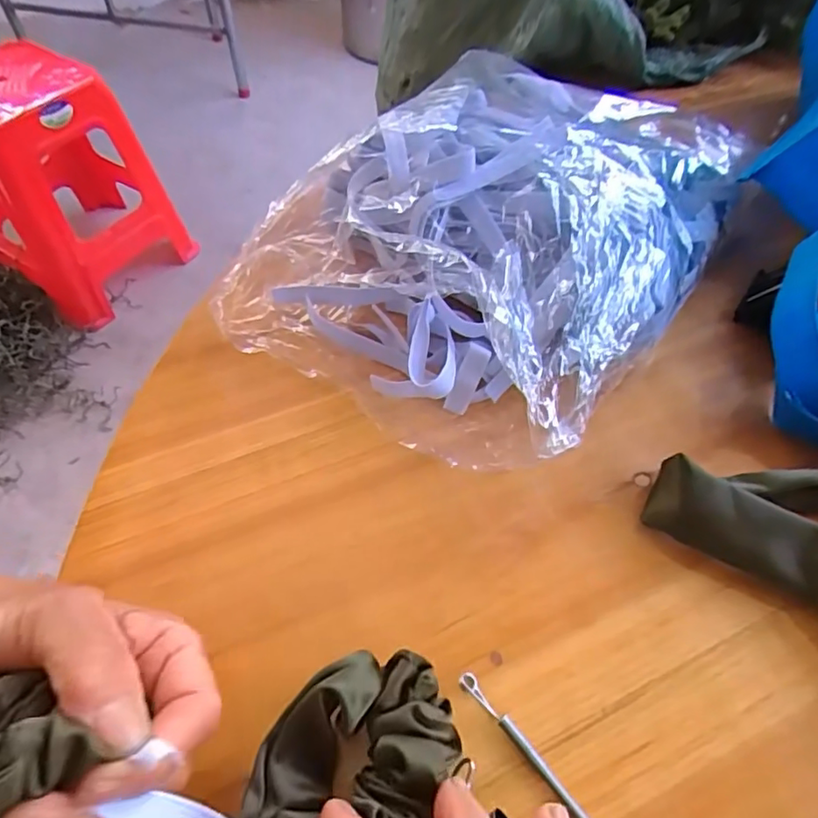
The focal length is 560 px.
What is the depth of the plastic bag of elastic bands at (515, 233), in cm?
34.6
